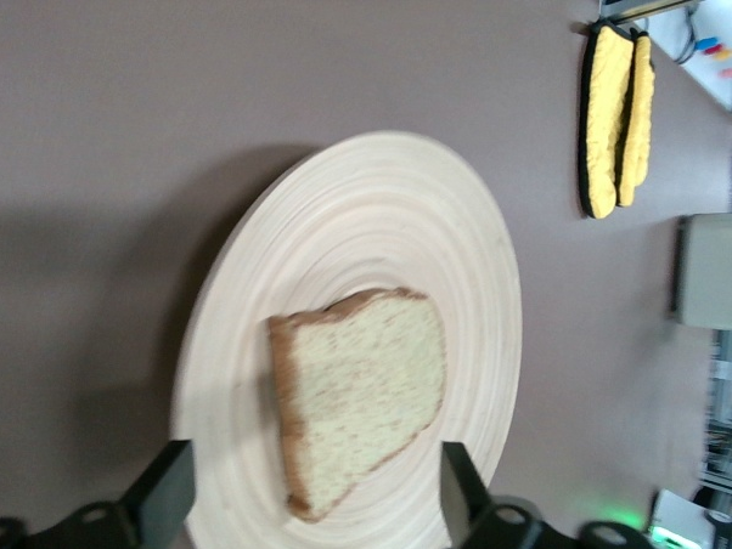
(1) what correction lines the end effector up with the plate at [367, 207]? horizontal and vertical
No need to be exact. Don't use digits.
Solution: two centimetres right / eleven centimetres up
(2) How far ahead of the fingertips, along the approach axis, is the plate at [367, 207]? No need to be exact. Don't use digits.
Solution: thirteen centimetres
